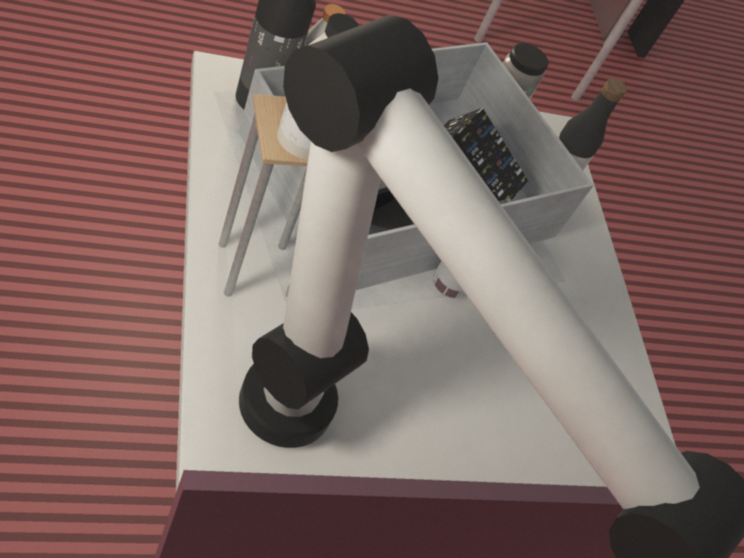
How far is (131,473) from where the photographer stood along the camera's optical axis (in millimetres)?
1803

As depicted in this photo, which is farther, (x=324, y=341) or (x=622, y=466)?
(x=324, y=341)

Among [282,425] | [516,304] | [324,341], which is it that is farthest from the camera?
[282,425]

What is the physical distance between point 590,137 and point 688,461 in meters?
0.64

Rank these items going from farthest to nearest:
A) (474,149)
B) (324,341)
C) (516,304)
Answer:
(474,149)
(324,341)
(516,304)

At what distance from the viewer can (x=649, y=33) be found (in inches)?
126.14

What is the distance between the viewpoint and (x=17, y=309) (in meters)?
1.94

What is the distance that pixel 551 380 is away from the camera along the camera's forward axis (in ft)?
2.37

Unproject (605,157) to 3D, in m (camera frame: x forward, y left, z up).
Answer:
(2.871, -0.744, 0.387)

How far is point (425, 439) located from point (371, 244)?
0.25m

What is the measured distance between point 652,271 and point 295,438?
6.095 ft

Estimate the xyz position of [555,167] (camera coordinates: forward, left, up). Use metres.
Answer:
(1.333, -0.271, 0.165)

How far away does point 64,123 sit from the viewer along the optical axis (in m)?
2.28

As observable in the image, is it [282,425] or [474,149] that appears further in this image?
[474,149]

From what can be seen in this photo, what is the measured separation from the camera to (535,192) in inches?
54.46

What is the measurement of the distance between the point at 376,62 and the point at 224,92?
69.5 cm

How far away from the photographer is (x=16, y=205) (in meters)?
2.09

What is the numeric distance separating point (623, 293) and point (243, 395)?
624 millimetres

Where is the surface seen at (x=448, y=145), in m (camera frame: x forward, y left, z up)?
(0.714, -0.061, 0.106)

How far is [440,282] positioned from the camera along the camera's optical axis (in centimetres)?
122.2

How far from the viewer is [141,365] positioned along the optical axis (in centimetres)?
194.9

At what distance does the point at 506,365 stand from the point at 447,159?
54.6cm

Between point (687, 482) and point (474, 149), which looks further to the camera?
point (474, 149)
